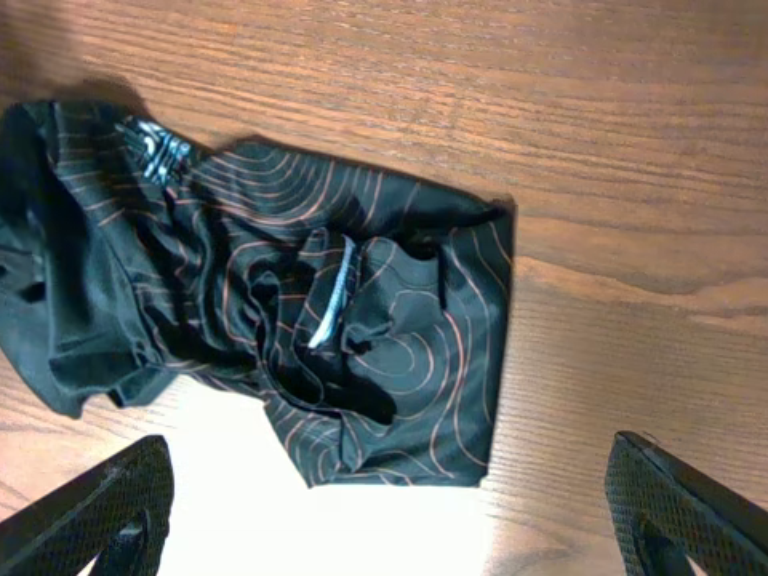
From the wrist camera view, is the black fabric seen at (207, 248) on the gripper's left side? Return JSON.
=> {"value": true}
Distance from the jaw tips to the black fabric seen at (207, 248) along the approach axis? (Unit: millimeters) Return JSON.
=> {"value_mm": 238}
